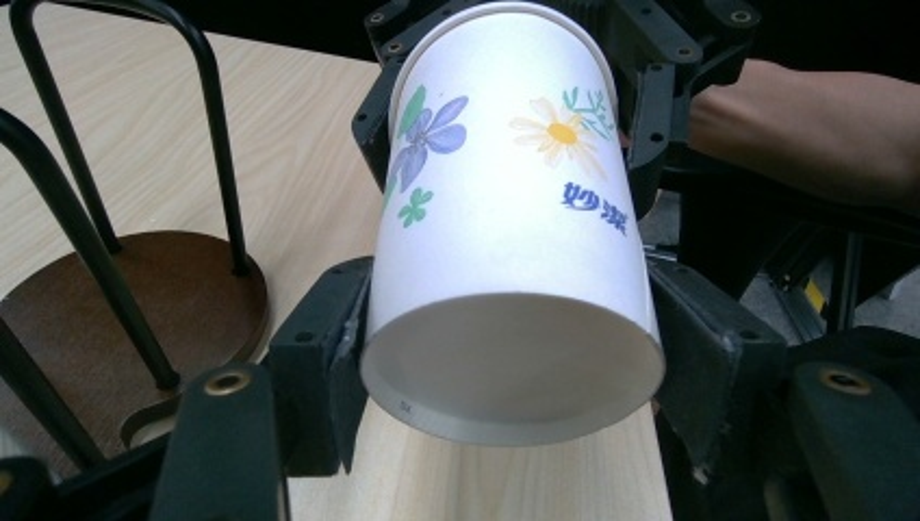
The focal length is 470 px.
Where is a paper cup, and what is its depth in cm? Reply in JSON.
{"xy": [513, 359], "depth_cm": 7.3}
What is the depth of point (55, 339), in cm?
18.9
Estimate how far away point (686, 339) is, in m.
0.072
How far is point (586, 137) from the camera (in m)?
0.081
